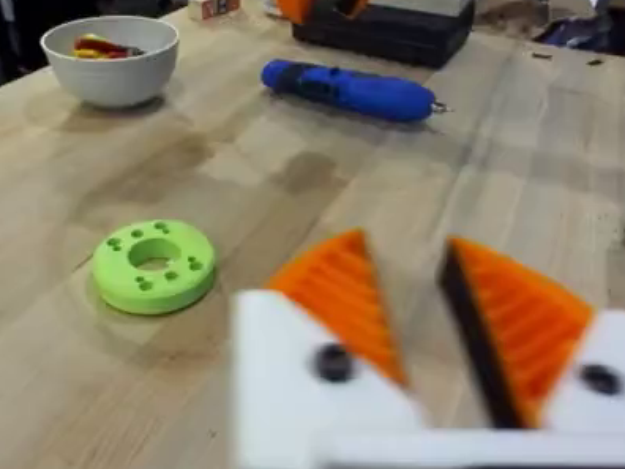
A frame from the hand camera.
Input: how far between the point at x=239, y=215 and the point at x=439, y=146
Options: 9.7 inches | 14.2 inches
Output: 9.7 inches
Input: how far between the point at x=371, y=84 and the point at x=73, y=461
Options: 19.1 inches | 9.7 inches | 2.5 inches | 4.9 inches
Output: 19.1 inches
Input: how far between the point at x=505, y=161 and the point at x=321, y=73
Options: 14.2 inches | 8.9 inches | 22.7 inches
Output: 8.9 inches
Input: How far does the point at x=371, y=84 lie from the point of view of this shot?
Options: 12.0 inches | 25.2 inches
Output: 25.2 inches
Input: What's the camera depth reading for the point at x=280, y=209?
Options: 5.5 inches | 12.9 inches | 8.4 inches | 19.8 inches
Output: 19.8 inches
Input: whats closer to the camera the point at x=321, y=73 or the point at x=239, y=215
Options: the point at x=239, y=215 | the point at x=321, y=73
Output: the point at x=239, y=215
